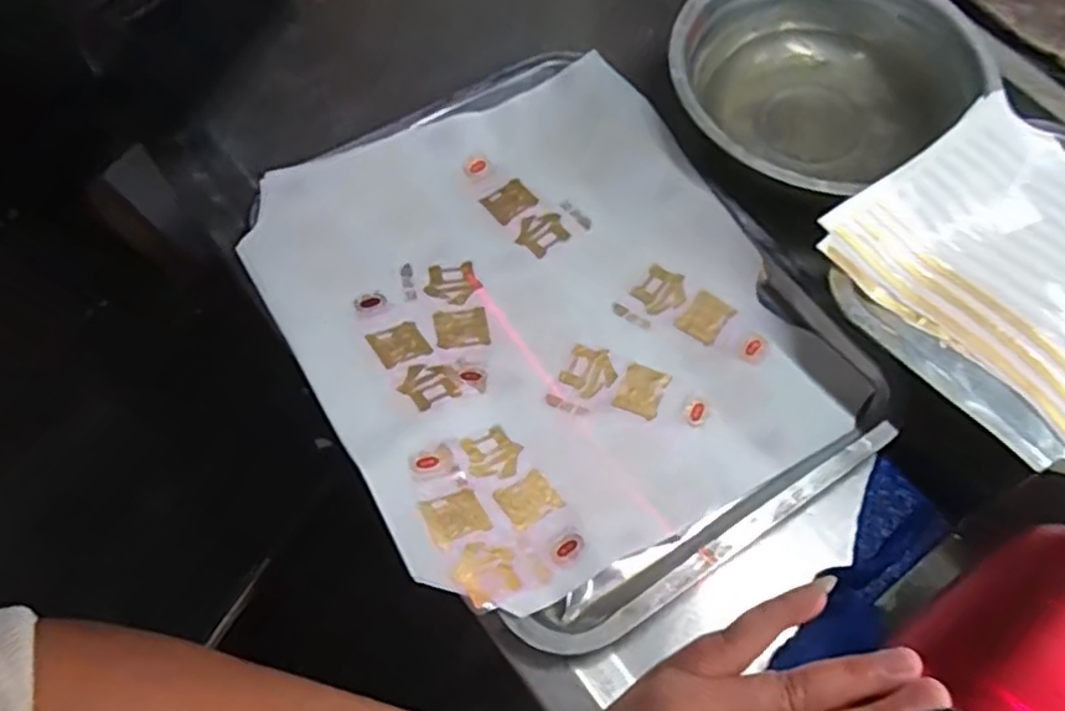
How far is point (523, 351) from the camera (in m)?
0.411
